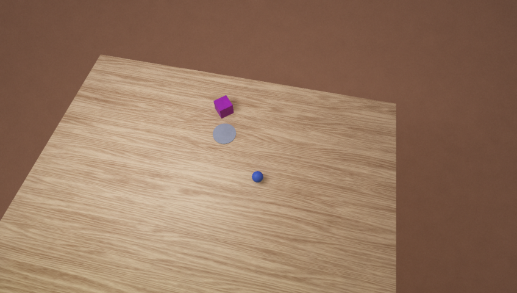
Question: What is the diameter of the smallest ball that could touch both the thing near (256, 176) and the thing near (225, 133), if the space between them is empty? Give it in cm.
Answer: 15.7

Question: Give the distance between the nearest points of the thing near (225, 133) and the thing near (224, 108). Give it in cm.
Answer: 2.5

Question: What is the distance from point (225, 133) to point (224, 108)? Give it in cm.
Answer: 9.6

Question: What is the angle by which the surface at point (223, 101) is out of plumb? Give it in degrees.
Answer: 90

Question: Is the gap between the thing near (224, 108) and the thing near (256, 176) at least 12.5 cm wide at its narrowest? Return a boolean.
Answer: true

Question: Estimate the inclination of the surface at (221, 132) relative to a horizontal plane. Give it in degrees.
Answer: 0

